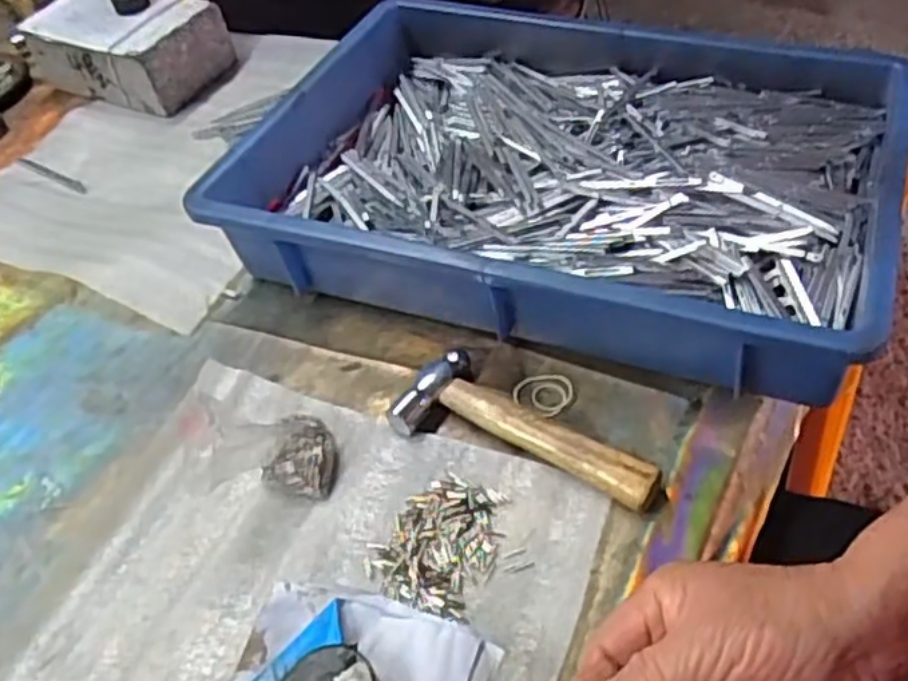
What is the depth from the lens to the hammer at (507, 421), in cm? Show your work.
Edge pixels: (397, 397), (661, 483)
True span across the view ~ 16.0 cm
Span in the image = sqrt((661 - 397)**2 + (483 - 397)**2) = 278 px
Focal length ~ 830 px
Depth = focal length * true span / span in the image = 830 * 16.0 / 278 = 47.8 cm
